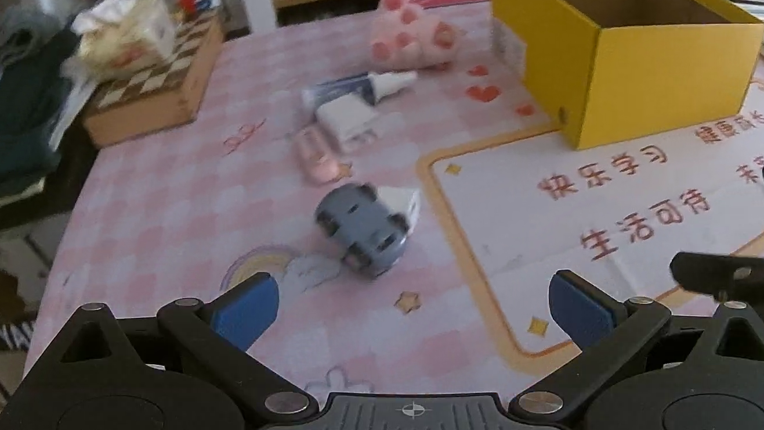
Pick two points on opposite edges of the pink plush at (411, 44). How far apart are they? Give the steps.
Actual span ≈ 9.5 cm
Edges: (372, 21), (446, 65)
Span in pixels = √((446 - 372)² + (65 - 21)²) = 86 px
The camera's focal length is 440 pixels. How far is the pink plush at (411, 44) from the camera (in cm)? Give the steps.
Distance from the camera = focal length × actual span / span in pixels = 440 × 9.5 / 86 = 48.6 cm
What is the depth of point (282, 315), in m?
0.266
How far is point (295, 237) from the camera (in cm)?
31.7
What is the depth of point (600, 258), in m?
0.283
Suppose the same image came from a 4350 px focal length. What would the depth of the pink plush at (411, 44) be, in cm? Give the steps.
Distance from the camera = focal length × actual span / span in pixels = 4350 × 9.5 / 86 = 480.5 cm
